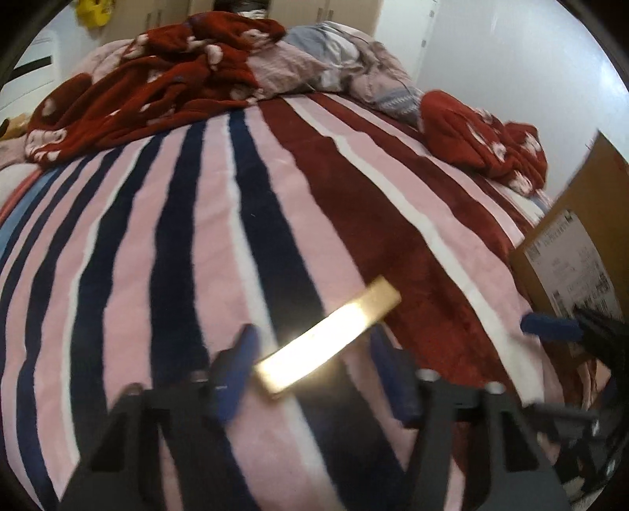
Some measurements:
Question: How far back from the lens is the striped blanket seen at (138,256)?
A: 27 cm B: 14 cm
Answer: B

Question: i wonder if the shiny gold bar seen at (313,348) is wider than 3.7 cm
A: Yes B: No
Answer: B

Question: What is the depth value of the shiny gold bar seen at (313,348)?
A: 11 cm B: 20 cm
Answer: A

